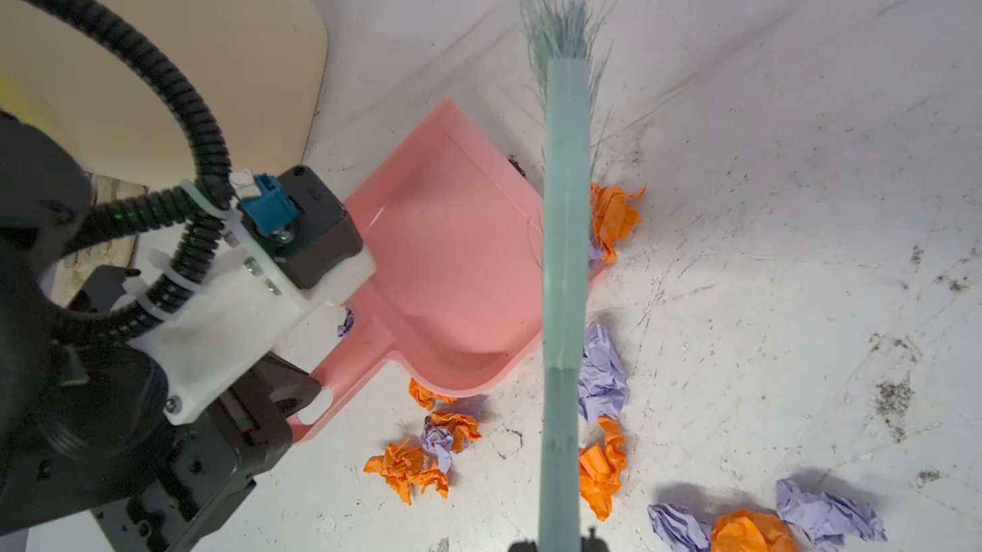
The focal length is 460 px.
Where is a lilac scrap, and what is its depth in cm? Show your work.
Location: (824, 517)
Opposite edges: (819, 550), (836, 496)
Size in the image = sqrt((836 - 819)^2 + (550 - 496)^2) = 57 px
True size ≈ 2.6 cm
Depth = focal length * true size / size in the image = 460 * 2.6 / 57 = 21.0 cm
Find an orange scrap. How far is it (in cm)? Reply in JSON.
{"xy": [603, 459], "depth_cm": 26.7}
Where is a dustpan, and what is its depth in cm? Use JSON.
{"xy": [446, 211], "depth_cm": 30.9}
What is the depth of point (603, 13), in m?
0.301
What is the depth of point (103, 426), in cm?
14.4
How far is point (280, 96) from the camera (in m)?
0.354
